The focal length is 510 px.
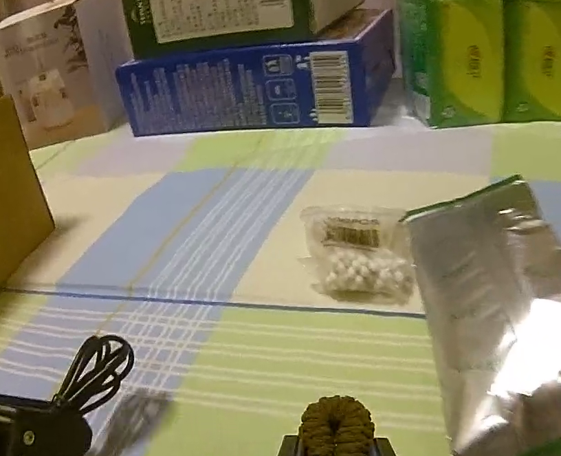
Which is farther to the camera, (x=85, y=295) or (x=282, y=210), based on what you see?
(x=282, y=210)

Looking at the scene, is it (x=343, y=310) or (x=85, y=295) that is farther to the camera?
(x=85, y=295)

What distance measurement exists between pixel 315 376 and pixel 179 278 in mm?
131

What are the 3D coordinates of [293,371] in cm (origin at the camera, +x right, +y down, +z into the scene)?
(0.6, 7.1, 24.8)

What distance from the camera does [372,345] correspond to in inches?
10.03

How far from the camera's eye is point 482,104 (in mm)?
475

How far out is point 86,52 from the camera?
1.913 feet

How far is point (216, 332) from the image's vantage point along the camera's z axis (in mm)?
284

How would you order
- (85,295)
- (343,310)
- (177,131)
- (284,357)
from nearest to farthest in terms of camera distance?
(284,357) → (343,310) → (85,295) → (177,131)

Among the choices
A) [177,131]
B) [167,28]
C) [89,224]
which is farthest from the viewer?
[177,131]

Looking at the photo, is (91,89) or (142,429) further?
(91,89)

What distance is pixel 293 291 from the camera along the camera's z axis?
11.96 inches

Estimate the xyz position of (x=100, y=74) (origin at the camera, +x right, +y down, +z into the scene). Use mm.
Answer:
(-230, -202, 611)

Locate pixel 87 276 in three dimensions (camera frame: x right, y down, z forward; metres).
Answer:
(-0.142, 0.031, 0.359)

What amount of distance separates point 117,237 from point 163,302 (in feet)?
0.358

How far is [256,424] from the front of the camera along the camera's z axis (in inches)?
8.83

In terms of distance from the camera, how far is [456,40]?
0.444m

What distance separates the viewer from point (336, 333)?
0.878 feet

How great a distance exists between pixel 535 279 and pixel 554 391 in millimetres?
53

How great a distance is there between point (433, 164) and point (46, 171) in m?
0.432

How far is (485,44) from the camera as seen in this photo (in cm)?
44.6

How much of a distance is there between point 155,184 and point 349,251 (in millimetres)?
244

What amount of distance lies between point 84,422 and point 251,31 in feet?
1.332
